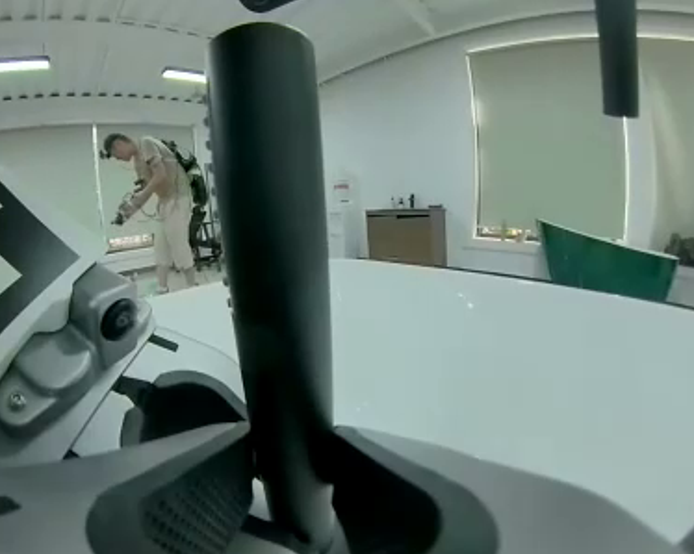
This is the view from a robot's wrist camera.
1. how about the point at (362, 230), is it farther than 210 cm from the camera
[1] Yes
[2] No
1
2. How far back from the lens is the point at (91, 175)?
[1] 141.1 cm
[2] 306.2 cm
2
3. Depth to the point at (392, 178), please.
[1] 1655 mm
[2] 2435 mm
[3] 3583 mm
3
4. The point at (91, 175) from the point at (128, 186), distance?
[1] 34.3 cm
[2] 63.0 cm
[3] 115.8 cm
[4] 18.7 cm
2
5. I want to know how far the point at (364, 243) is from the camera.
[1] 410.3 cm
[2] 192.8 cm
1
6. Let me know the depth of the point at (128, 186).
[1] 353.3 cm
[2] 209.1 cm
1
